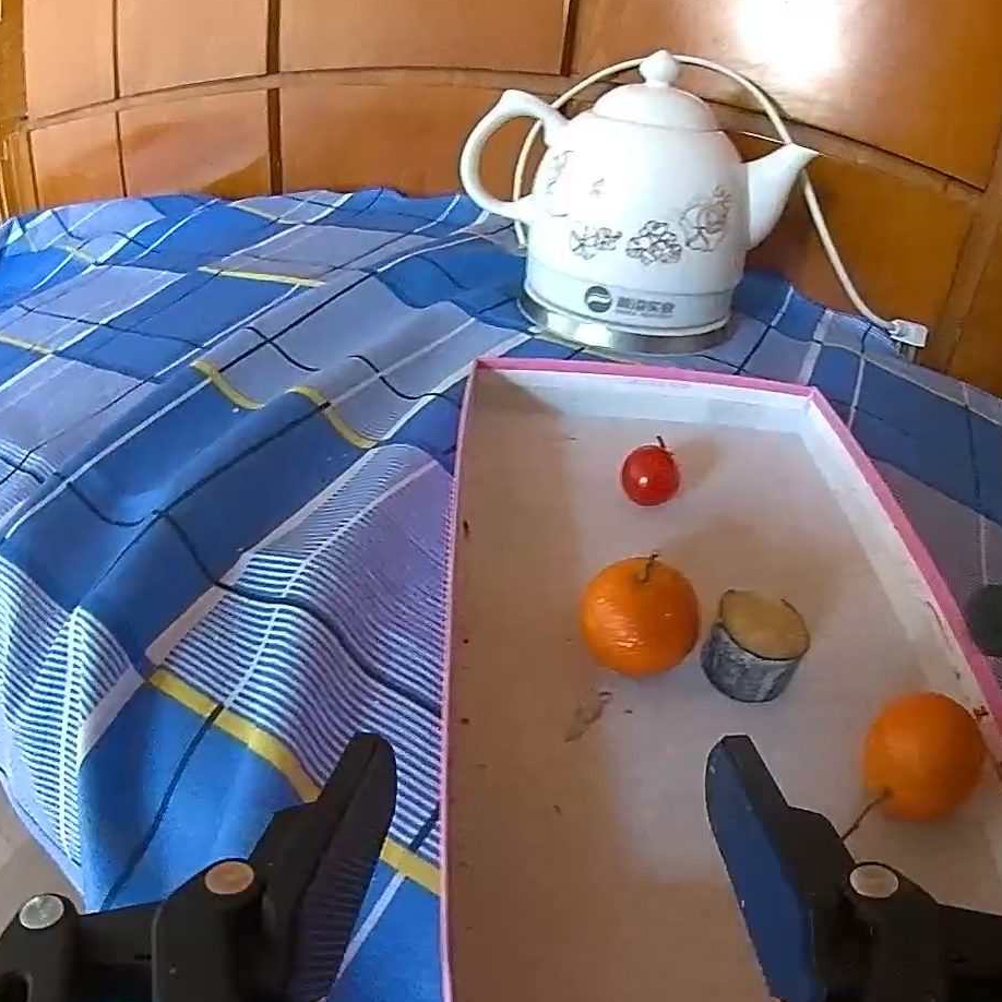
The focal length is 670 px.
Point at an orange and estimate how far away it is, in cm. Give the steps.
Position in the image: (641, 609)
Edge pixels: (581, 631), (697, 602)
Size in pixels = sqrt((697 - 581)**2 + (631 - 602)**2) = 120 px
Real size ~ 3.8 cm
Depth = focal length * real size / size in pixels = 670 * 3.8 / 120 = 21.2 cm
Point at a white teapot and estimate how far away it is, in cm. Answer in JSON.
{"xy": [641, 215], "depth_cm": 35.2}
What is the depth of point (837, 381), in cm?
41.3
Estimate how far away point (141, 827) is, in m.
0.173
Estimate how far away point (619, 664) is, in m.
0.207
